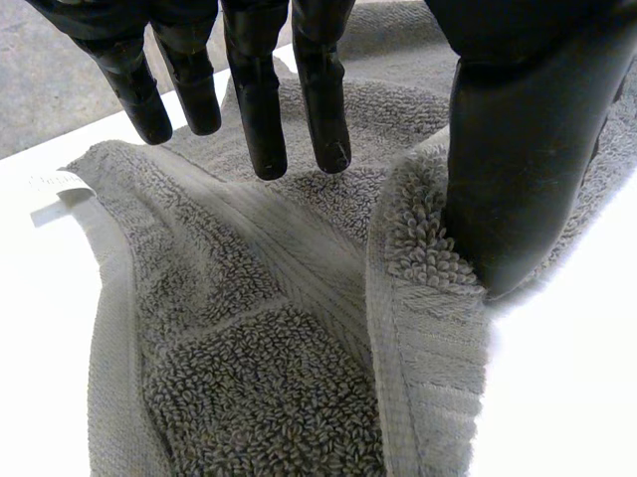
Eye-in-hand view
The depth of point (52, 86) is 56.4 cm.
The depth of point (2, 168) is 51.3 cm.
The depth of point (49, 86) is 56.2 cm.
